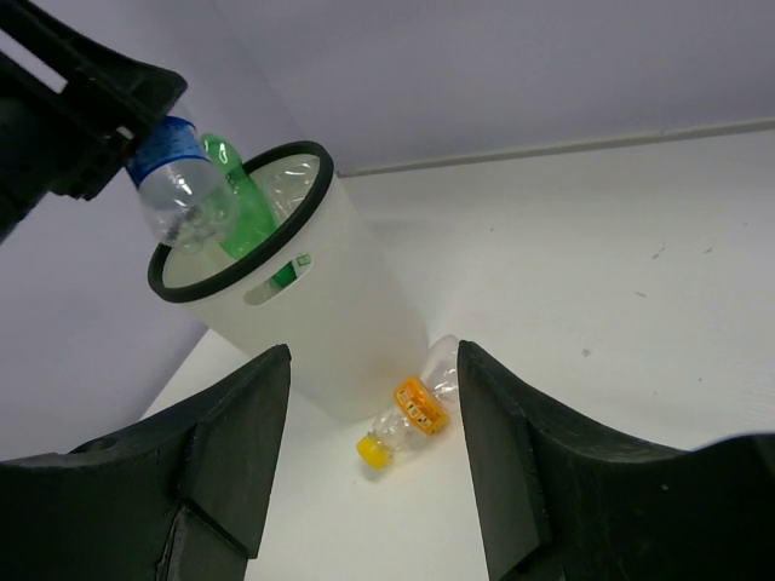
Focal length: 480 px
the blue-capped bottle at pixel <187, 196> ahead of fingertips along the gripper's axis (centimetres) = 16.2
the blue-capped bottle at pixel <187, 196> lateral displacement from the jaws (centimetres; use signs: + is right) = -12.3
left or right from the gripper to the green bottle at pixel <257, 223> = left
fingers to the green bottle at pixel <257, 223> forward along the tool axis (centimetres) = 25.8
